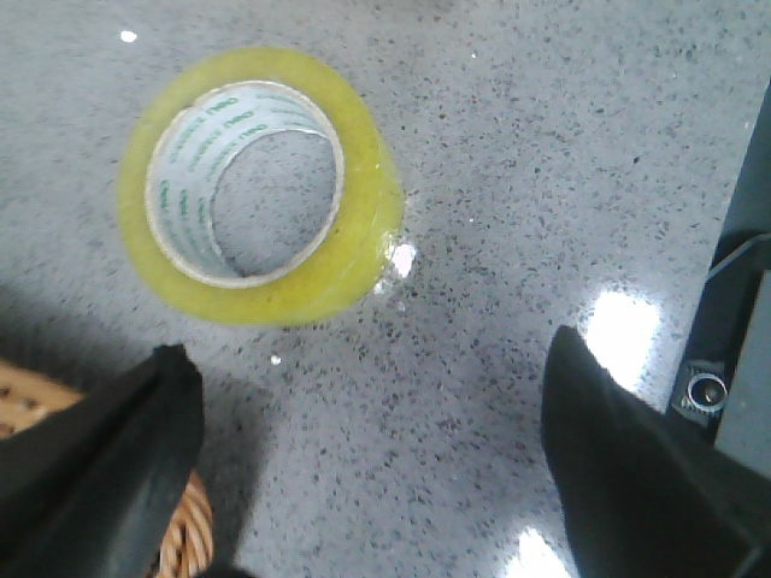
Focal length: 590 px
Tell me if the tape would slide into a 5 centimetres opening without touching the sides.
[A] Yes
[B] No
[B]
From this vantage point, how far off is the tape?
[A] 24.4 centimetres
[B] 12.2 centimetres
[A]
In three-dimensional space, how far apart are the tape seen at (245, 95) and the brown wicker basket seen at (30, 396)?
[A] 7.5 centimetres
[B] 13.9 centimetres
[B]
